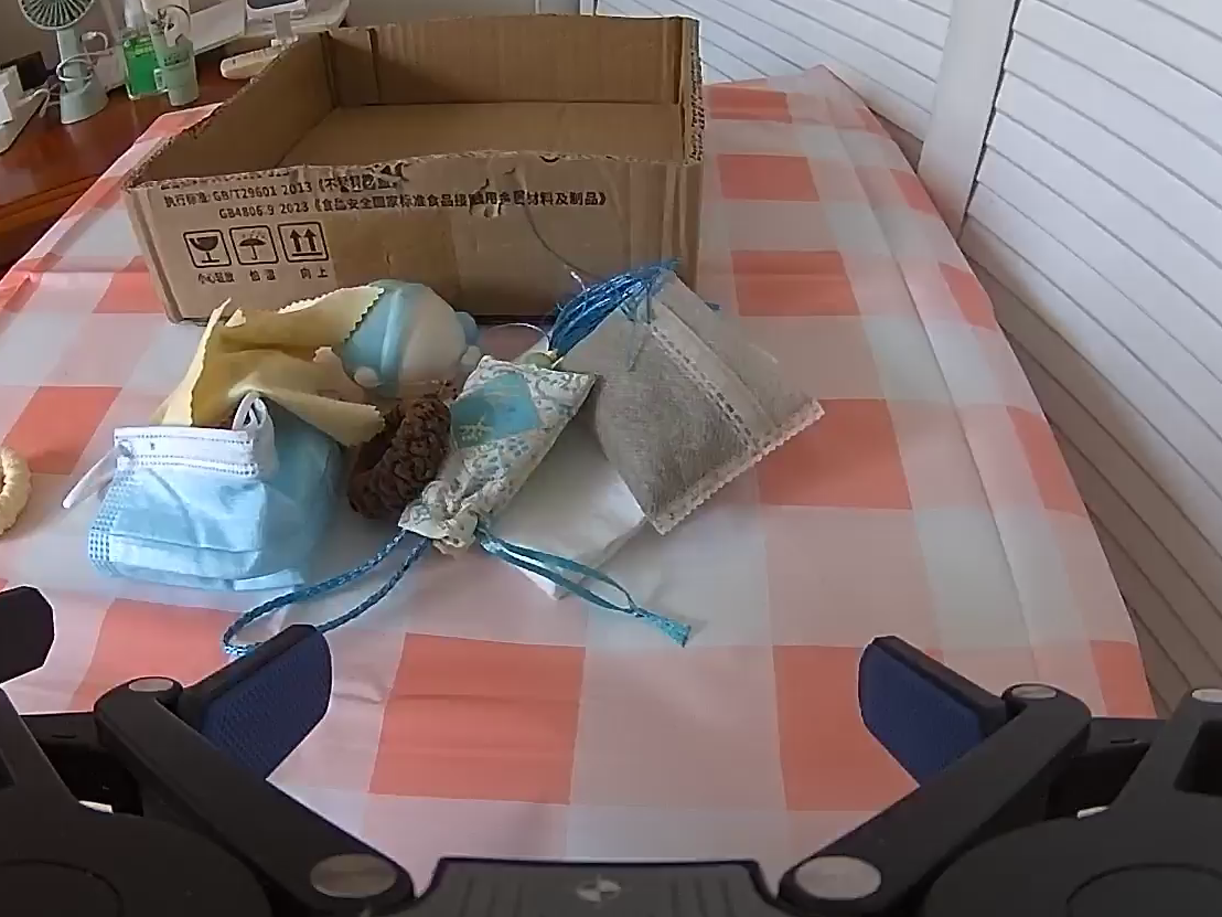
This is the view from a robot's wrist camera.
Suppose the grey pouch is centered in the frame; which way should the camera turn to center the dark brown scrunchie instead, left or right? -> left
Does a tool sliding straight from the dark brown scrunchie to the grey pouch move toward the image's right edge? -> yes
